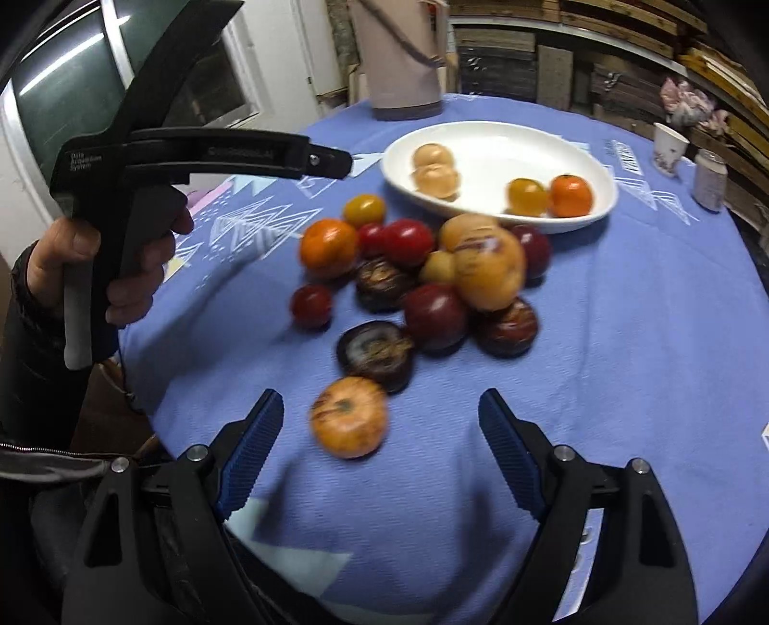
- how wide the orange-tan fruit at (349, 416) is?
- Approx. 0.039 meters
